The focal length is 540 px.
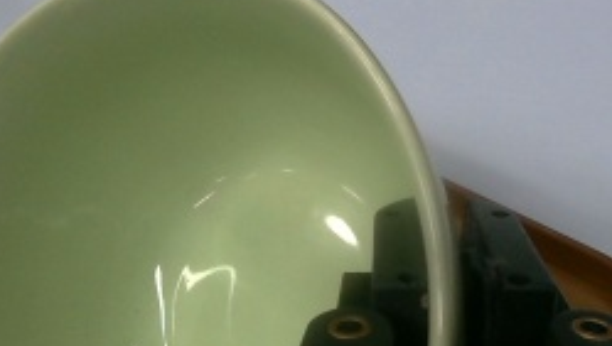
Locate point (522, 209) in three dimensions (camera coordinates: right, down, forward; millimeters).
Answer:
(82, 14, 192)

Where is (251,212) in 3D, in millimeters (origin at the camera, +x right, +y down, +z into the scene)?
(-17, 14, 184)

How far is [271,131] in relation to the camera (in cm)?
17.3

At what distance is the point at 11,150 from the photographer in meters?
0.170

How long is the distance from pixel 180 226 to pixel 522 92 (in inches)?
5.84

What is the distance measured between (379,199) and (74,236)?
0.332ft

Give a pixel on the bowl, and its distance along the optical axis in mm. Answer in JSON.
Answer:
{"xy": [114, 246], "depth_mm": 189}

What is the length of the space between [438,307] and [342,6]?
252 millimetres

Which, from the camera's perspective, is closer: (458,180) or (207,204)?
(207,204)

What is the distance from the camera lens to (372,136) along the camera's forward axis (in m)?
0.139

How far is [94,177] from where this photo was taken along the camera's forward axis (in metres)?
0.184

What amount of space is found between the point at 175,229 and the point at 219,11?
86 millimetres

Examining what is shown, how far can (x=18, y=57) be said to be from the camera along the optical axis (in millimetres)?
151

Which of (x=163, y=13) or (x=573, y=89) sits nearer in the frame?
(x=163, y=13)

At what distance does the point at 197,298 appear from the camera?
0.185 meters

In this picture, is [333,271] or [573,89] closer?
[333,271]

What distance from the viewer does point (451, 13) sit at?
265 millimetres

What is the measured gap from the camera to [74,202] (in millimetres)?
185
